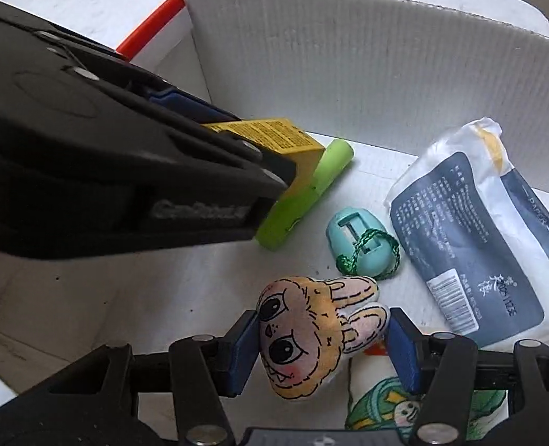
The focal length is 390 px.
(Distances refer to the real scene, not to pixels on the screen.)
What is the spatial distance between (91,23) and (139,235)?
0.49 meters

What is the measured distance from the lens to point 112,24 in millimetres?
407

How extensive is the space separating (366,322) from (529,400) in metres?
0.07

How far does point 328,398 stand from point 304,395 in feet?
0.21

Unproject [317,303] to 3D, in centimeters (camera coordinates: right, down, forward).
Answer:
(1.4, 2.7, 13.3)

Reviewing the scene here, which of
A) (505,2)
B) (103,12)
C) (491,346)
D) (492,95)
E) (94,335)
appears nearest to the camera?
(491,346)

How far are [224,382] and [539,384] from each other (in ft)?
0.24

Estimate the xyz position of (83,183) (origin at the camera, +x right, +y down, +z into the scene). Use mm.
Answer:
(-29, -6, 54)

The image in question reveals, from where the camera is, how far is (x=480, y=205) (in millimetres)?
160

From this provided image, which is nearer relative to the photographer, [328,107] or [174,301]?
[174,301]

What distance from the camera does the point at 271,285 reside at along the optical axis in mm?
144

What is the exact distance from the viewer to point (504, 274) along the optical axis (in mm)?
154

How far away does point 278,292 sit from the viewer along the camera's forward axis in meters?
0.14

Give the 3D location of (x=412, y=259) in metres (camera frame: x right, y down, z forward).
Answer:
(0.071, 0.019, 0.194)

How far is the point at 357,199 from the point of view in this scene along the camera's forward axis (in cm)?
23.3

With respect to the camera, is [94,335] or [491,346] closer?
[491,346]

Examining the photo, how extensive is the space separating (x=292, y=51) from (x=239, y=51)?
0.04 metres

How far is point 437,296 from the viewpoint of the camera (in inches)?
7.10

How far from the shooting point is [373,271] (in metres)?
0.19

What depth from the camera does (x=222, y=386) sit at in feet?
0.31

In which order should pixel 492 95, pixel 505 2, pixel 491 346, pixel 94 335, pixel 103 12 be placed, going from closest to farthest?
pixel 491 346 < pixel 492 95 < pixel 94 335 < pixel 505 2 < pixel 103 12

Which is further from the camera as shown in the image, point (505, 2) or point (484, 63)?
point (505, 2)
